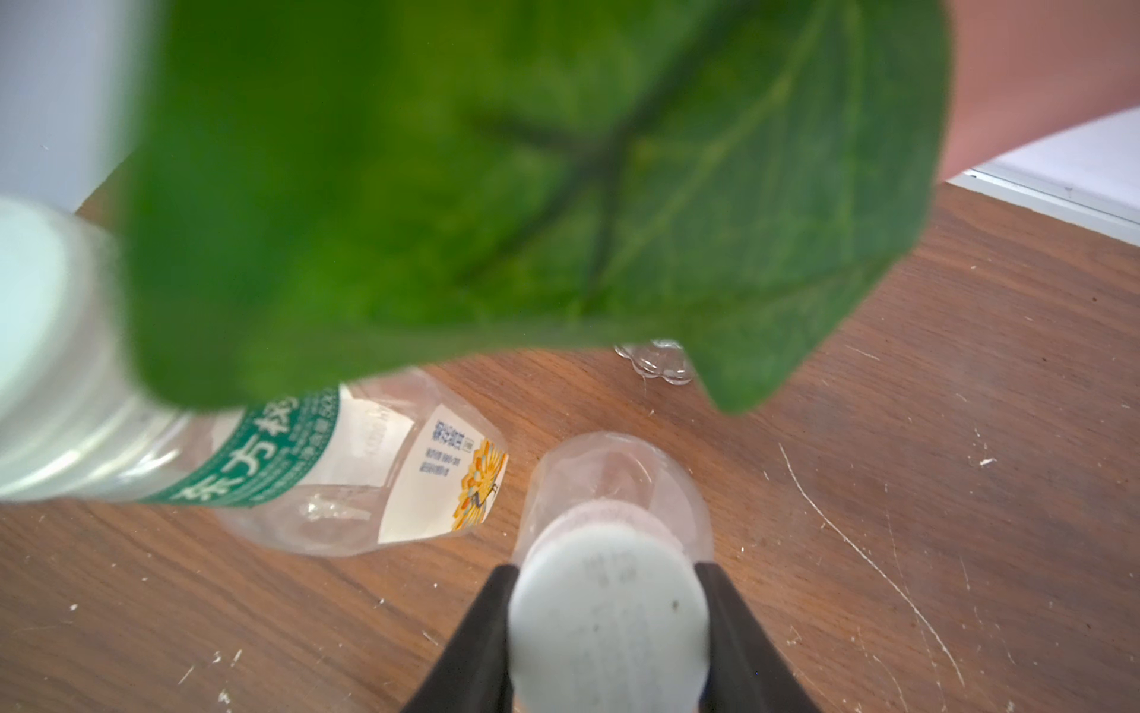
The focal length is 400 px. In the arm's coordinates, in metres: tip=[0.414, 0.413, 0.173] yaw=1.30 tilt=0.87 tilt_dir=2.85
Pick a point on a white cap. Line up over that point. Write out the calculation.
White cap: at (607, 616)
Going straight down, the gripper lands at: (592, 587)
Gap right in the picture ~ 0.002 m
Gap up in the picture ~ -0.004 m
Picture right, in the arm's axes = (cos(yaw), sin(yaw)) = (cos(1.30), sin(1.30)) = (0.267, 0.964)
Picture up, in the arm's axes = (-sin(yaw), cos(yaw)) = (-0.964, 0.267)
Move = gap right * picture right + gap up * picture up = 0.002 * (0.267, 0.964) + (-0.004) * (-0.964, 0.267) = (0.004, 0.001) m
Target = tip + move = (0.414, 0.413) + (0.004, 0.001) = (0.418, 0.414) m
Distance to move = sqrt(0.004**2 + 0.001**2) = 0.004 m
Lined up before the move (within 0.02 m)? 0.004 < 0.02, so yes
